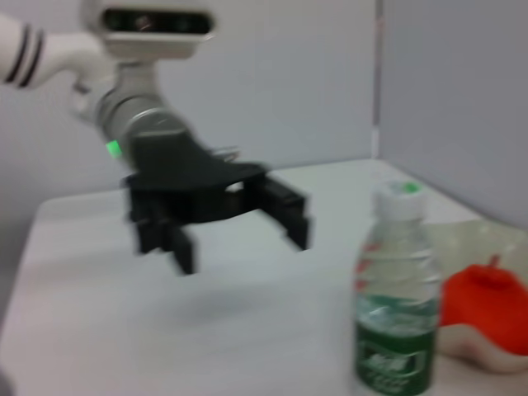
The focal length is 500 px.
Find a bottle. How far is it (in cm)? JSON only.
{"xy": [398, 278], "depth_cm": 32.7}
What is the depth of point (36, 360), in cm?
44.5
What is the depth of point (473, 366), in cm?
42.2
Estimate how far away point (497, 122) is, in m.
0.65
